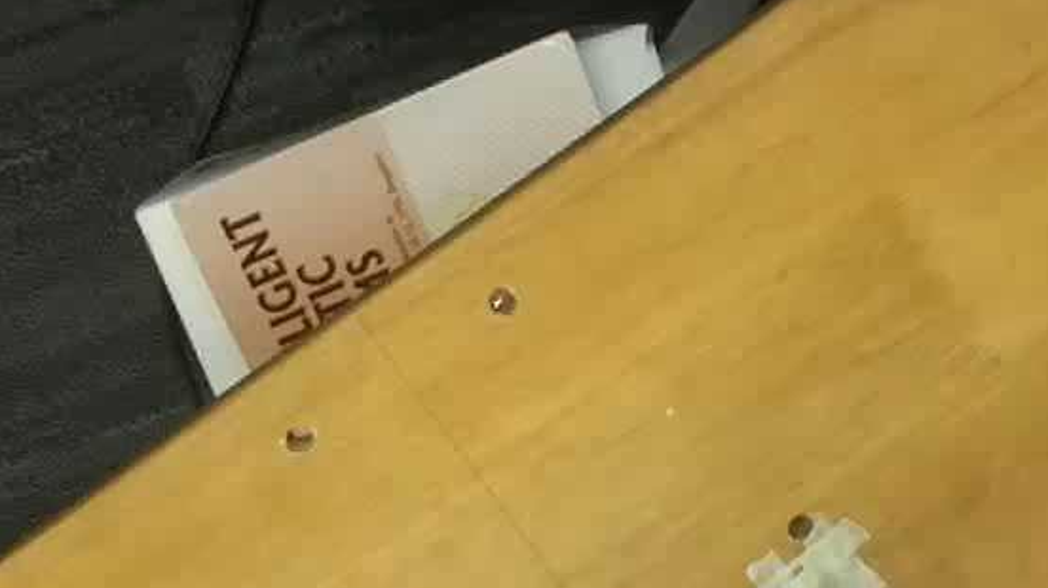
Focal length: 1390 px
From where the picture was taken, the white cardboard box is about 81cm away.
